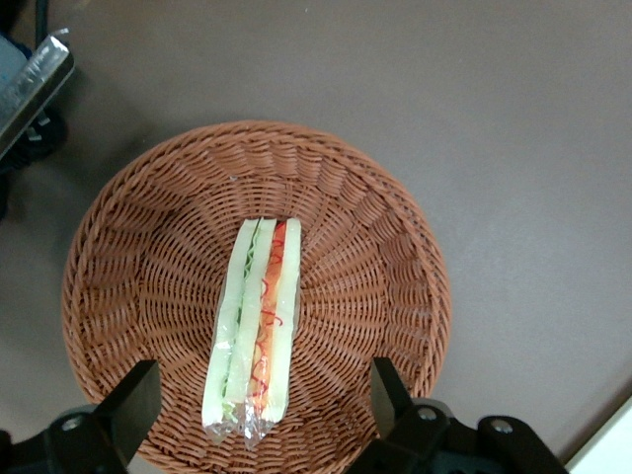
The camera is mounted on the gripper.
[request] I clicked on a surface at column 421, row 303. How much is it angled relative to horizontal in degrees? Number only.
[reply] 62
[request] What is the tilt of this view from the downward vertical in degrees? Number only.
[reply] 7
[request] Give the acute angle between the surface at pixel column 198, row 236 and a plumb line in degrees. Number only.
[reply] 88
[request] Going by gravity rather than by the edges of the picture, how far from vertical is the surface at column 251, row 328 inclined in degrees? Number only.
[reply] 46
